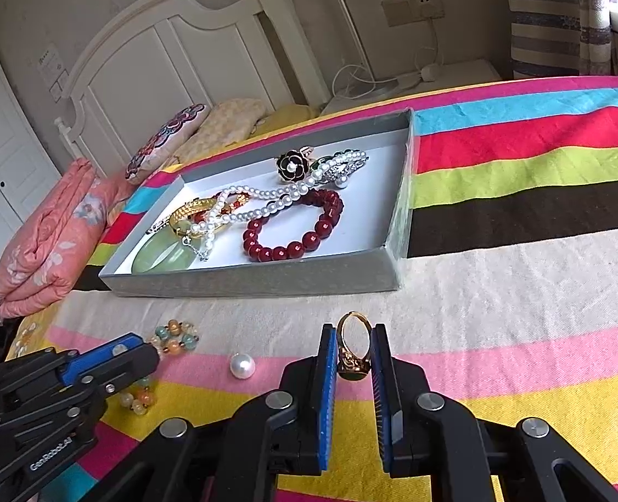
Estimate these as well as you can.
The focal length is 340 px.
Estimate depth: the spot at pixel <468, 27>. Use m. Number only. 0.762
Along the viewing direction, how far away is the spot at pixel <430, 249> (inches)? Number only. 7.2
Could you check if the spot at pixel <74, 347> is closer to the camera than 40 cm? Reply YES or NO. YES
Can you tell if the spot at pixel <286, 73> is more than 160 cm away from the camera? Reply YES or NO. NO
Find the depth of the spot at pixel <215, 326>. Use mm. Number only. 215
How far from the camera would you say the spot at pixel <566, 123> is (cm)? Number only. 21.1
